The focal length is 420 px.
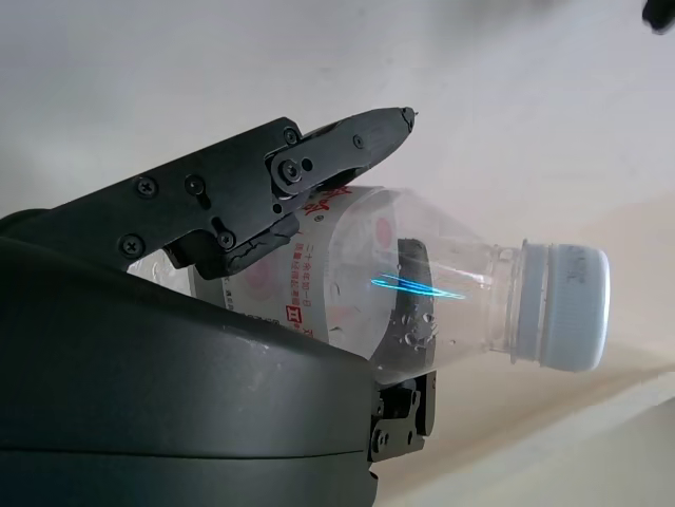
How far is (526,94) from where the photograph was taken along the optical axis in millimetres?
313

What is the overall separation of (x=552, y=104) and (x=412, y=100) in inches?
5.41

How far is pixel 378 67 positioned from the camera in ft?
0.781

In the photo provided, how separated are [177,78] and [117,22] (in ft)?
0.112

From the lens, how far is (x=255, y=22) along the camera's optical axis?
18.7 centimetres

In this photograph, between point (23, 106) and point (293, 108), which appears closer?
point (23, 106)

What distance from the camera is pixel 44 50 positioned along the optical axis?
163 mm

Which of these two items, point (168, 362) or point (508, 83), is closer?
point (168, 362)

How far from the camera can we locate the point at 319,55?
0.707ft

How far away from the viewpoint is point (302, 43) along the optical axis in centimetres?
20.6

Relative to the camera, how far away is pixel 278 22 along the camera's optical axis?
0.629 ft

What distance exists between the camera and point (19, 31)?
0.511 ft

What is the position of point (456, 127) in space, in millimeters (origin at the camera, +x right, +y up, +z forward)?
(84, 97, 316)

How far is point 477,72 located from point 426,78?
0.040 metres

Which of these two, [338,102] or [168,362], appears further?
[338,102]

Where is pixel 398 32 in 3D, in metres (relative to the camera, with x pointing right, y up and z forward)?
(0.028, 0.120, 0.222)

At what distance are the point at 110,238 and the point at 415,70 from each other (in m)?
0.228

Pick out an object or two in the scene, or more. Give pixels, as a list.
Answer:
- cap (576, 306)
- bottle (410, 290)
